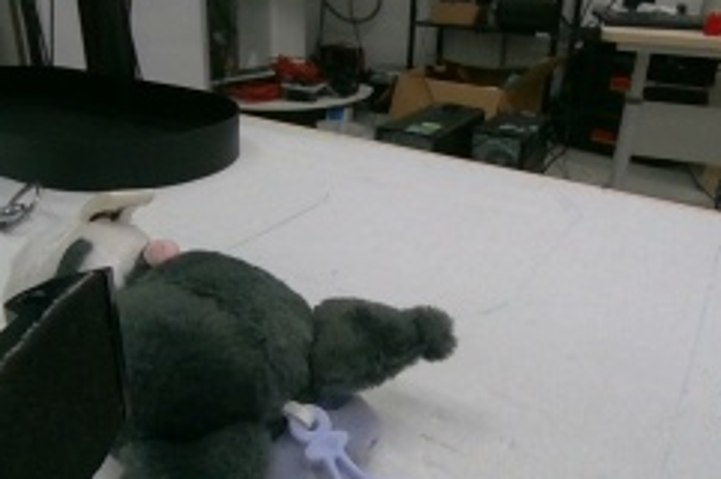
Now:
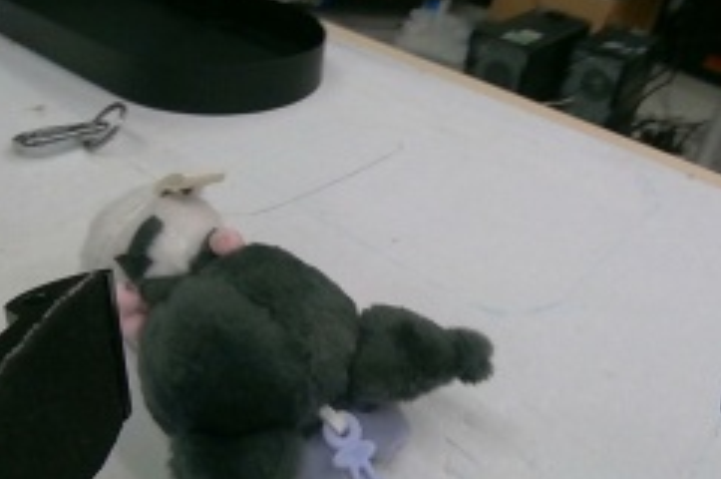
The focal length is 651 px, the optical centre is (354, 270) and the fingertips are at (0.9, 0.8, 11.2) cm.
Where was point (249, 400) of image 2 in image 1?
[205, 393]
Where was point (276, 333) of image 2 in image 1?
[227, 320]
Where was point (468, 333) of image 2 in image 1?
[425, 309]
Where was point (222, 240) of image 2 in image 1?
[158, 250]
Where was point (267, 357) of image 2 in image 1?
[220, 343]
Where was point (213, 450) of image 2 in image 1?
[172, 451]
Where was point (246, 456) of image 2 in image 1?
[209, 452]
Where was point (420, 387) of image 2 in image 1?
[385, 368]
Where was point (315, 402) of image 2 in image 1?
[277, 393]
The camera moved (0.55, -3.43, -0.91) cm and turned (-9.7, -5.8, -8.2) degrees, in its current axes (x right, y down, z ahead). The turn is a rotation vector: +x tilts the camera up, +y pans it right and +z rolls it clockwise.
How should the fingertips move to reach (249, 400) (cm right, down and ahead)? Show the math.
In image 1: (205, 393)
Lens distortion: small
Without the rotation = (205, 393) rotated by (9.7, 5.8, 8.2) degrees = (267, 263)
Disparity in y = 263 - 400 = -137 px
Pixels from centre = 263 - 270 = -7 px
Depth = (focal length * move down - pixels from centre * move ahead) / disparity = (651 * (-3.43) - (-7) * (-0.91)) / (-137) = (-2232.93 - 6.37) / (-137) = -2239.3 / (-137) = 16.3 cm
Right of the camera = (x - centre x) * depth / focal length = (249 - 354) * 16.3 / 651 = -2.6 cm
Down from the camera = (y - centre y) * depth / focal length = (400 - 270) * 16.3 / 651 = 3.3 cm
From the fingertips = (right, down, depth) - fingertips = (-2.6, 3.3, 16.3) - (0.9, 0.8, 11.2) = (-3.5, 2.5, 5.1) cm
Between the fingers? no
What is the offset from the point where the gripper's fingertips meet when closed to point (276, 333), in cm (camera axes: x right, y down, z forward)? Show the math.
In image 1: (227, 320)
Lens distortion: small
Without the rotation = (227, 320) rotated by (9.7, 5.8, 8.2) degrees = (296, 196)
Disparity in y = 196 - 333 = -137 px
Pixels from centre = 196 - 270 = -74 px
Depth = (focal length * move down - pixels from centre * move ahead) / disparity = (651 * (-3.43) - (-74) * (-0.91)) / (-137) = (-2232.93 - 67.34) / (-137) = -2300.27 / (-137) = 16.8 cm
Right of the camera = (x - centre x) * depth / focal length = (276 - 354) * 16.8 / 651 = -2.0 cm
Down from the camera = (y - centre y) * depth / focal length = (333 - 270) * 16.8 / 651 = 1.6 cm
From the fingertips = (right, down, depth) - fingertips = (-2.0, 1.6, 16.8) - (0.9, 0.8, 11.2) = (-2.9, 0.8, 5.6) cm
Between the fingers? no
